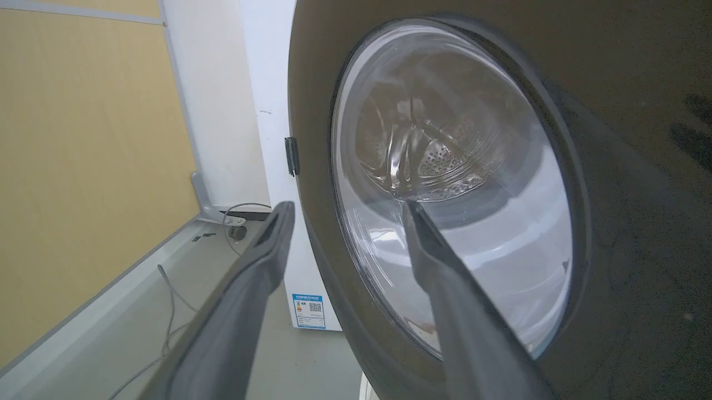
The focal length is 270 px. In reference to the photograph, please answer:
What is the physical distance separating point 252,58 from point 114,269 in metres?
0.780

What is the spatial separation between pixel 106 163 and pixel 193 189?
0.343 m

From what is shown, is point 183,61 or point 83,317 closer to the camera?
point 83,317

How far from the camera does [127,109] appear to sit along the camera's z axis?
76.8 cm

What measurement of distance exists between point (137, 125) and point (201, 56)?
0.312 metres

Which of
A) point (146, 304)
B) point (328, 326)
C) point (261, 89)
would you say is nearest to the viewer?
point (261, 89)

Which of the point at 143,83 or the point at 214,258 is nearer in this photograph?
the point at 143,83

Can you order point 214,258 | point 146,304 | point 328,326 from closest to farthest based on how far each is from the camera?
1. point 328,326
2. point 146,304
3. point 214,258

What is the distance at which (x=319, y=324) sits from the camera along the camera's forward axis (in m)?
0.634

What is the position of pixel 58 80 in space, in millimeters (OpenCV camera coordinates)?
(-682, -264, 589)

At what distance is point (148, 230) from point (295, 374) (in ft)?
2.203

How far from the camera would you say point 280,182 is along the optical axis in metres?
0.478

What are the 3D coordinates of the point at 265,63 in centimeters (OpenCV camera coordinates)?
(-13.0, -19.4, 39.8)

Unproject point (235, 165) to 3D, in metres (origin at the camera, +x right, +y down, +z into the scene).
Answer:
(-0.464, -0.113, 1.075)

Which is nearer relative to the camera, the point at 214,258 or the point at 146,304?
the point at 146,304

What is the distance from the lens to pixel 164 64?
2.880 ft

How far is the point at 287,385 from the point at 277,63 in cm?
61.6

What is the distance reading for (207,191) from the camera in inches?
44.76

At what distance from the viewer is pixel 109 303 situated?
2.515ft

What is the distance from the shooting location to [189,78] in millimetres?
940

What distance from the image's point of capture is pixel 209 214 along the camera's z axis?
1.109m

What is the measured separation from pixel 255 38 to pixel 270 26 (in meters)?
0.028

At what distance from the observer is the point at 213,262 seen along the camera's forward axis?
951mm
